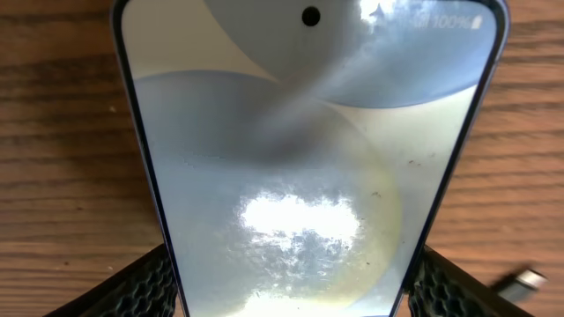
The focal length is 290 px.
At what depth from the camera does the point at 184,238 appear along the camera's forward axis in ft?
0.263

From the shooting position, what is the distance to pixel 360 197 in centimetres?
7.3

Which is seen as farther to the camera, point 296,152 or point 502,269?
point 502,269

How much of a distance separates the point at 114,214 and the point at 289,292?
63 mm

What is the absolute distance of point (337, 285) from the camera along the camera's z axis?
9.0 centimetres

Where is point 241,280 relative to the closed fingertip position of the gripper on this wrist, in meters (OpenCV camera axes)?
(-0.012, 0.004, -0.007)

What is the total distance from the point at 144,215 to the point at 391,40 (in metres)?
0.088

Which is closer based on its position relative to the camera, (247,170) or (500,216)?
(247,170)

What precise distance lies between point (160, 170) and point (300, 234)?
0.040 metres

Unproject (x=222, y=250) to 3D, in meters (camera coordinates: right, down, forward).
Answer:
(-0.017, 0.026, 0.082)

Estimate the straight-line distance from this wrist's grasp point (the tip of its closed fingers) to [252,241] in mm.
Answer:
20

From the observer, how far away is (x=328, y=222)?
0.252 ft

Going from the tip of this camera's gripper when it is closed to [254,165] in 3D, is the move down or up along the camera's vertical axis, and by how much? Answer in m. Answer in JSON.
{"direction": "up", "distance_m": 0.032}

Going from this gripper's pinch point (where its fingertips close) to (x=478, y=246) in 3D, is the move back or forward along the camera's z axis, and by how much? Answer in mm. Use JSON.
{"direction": "forward", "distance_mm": 22}

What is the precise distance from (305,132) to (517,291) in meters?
0.139

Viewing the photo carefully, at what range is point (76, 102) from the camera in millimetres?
70

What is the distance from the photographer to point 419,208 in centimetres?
7.4

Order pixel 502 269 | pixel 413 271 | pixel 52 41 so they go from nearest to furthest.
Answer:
1. pixel 52 41
2. pixel 413 271
3. pixel 502 269

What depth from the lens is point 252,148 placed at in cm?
6.6

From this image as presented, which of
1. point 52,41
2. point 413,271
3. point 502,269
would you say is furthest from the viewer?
point 502,269

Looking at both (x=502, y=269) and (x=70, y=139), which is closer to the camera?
(x=70, y=139)

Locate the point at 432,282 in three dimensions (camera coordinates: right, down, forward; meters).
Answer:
(0.041, 0.034, 0.078)

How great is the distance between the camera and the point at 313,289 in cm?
9.1

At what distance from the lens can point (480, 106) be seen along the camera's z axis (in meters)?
0.077

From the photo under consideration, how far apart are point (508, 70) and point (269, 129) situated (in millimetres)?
62

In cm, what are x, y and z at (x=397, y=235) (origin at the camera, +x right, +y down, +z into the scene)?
(3.2, 2.1, 7.9)
